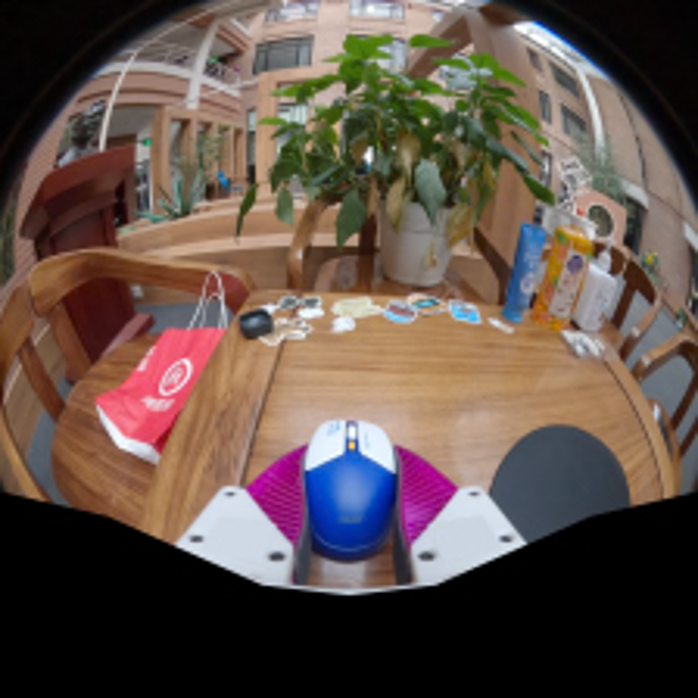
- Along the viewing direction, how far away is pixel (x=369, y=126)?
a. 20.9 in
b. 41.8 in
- a.
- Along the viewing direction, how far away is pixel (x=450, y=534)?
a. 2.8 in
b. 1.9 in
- a.
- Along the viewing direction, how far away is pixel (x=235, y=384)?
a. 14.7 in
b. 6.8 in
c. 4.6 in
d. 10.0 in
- d.
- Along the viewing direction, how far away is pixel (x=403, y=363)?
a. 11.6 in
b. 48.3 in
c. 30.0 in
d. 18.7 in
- a.
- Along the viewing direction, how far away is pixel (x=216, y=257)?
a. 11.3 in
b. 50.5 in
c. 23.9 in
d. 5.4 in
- b.
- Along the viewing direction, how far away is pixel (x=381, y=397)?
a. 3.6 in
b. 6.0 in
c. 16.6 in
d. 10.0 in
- d.
